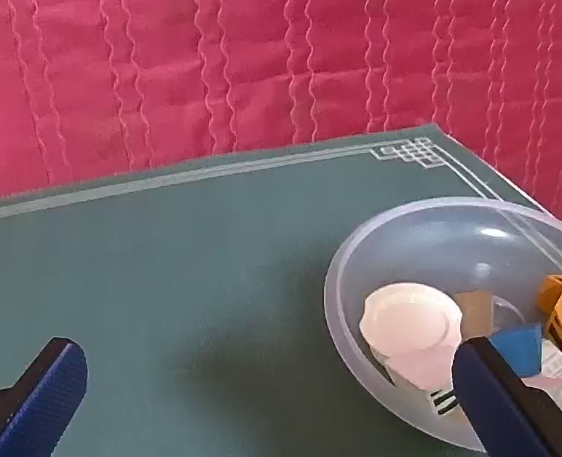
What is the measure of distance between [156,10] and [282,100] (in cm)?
17.9

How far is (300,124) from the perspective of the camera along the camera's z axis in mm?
531

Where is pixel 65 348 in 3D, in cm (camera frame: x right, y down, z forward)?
(-5.3, 3.0, 9.8)

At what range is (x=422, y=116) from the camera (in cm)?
56.7

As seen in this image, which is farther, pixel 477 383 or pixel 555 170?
pixel 555 170

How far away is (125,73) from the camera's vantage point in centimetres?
44.7

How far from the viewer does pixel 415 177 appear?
0.450 m

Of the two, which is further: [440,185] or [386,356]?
[440,185]

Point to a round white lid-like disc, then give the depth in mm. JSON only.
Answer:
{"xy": [410, 318], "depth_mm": 262}

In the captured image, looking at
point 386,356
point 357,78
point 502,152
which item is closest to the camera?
point 386,356

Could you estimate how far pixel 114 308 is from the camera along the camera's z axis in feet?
1.029

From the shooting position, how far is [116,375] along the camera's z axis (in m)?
0.264

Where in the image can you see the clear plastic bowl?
[485,241]

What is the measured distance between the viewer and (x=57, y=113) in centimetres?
44.3

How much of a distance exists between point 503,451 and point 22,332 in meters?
0.324

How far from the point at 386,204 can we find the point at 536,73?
0.399 m

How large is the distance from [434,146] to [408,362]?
0.339 metres

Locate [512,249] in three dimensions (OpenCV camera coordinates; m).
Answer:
(0.190, 0.019, 0.333)

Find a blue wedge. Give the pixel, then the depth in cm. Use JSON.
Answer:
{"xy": [517, 342], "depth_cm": 22.2}

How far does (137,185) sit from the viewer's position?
465mm

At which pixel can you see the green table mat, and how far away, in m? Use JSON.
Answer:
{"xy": [161, 324], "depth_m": 0.302}
